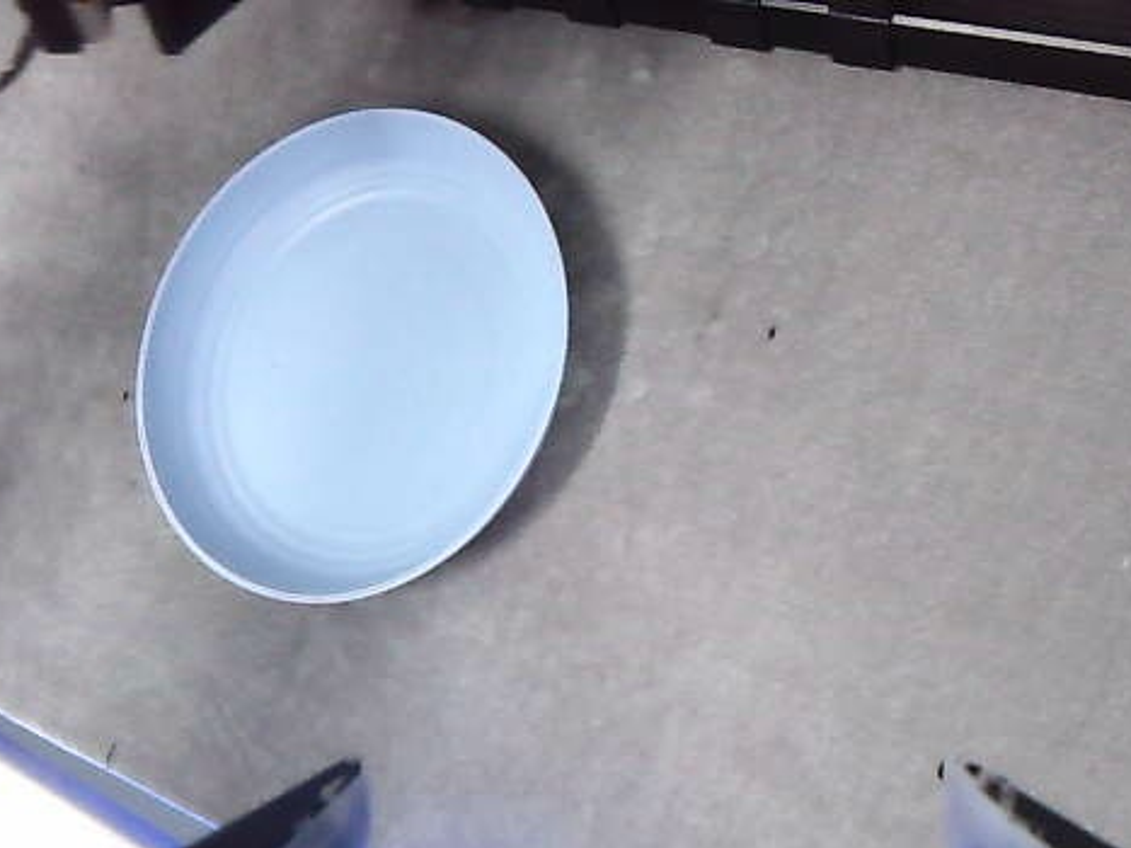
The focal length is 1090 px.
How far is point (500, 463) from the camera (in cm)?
41.6
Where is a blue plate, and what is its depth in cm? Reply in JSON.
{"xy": [354, 352], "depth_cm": 45.3}
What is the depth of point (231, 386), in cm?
46.7
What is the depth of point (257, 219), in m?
0.46
